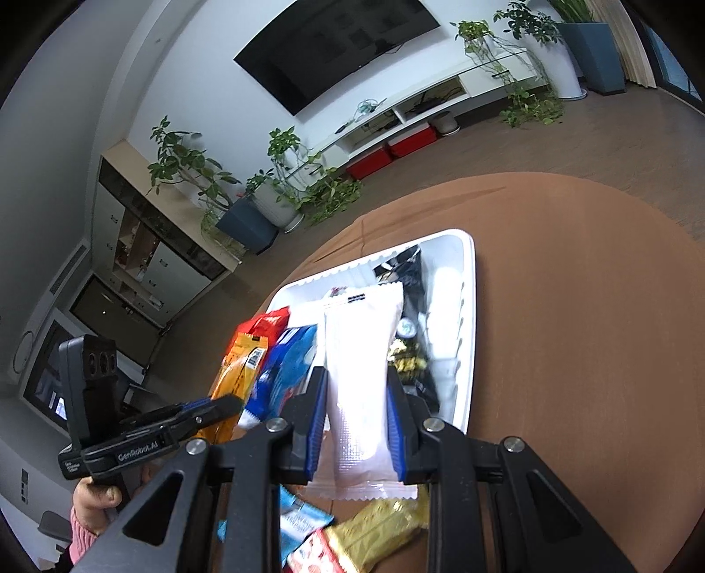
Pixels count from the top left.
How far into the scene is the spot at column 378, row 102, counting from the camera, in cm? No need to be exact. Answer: 143 centimeters
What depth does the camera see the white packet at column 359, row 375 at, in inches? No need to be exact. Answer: 4 inches
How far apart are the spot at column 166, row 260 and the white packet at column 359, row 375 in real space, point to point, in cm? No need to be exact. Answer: 346 centimeters
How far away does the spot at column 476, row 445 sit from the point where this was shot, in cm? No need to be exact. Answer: 7 centimeters
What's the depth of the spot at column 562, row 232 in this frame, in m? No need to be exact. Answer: 0.17 meters
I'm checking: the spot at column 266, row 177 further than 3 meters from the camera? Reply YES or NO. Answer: NO
